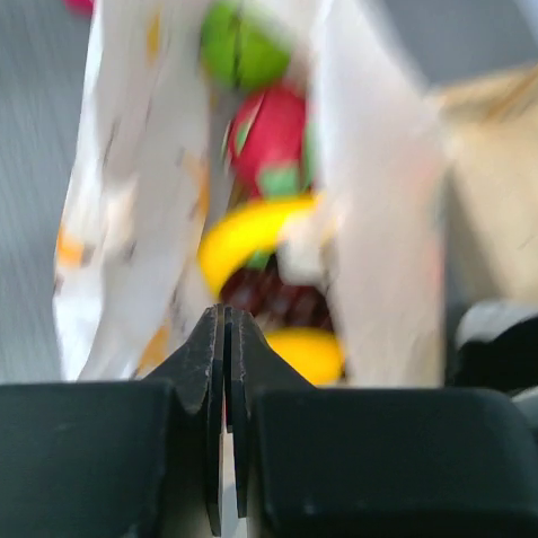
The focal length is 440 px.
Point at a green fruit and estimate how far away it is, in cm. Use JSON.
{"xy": [240, 58], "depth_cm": 34.9}
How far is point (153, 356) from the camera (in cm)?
25.9
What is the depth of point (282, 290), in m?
0.347
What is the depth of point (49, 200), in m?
0.410
